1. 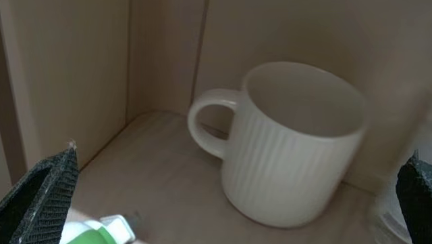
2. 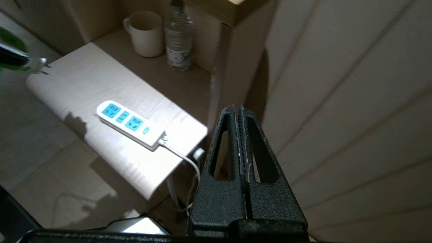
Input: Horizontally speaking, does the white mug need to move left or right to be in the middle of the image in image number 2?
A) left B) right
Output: B
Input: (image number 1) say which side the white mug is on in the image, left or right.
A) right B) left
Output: A
